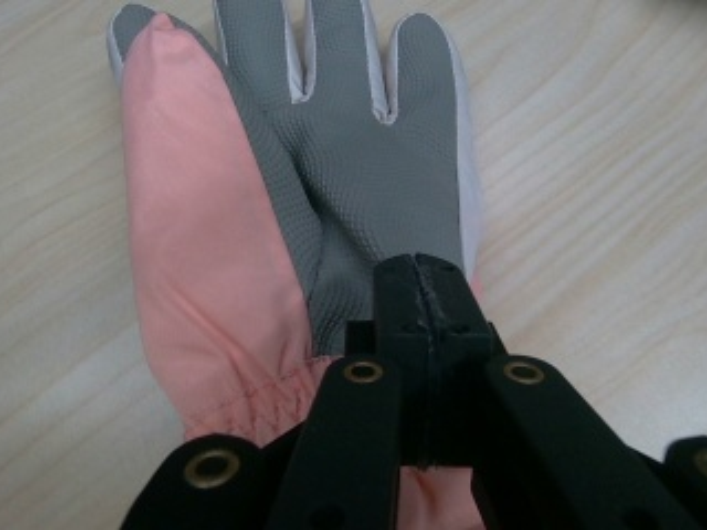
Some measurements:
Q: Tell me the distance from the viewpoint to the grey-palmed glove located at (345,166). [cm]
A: 15.5
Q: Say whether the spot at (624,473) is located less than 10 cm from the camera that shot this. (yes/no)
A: yes
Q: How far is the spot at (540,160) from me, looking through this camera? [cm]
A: 17.5
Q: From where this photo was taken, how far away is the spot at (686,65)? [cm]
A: 18.9
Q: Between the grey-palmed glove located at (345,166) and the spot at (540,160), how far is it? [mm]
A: 75
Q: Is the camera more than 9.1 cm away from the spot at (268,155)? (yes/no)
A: yes
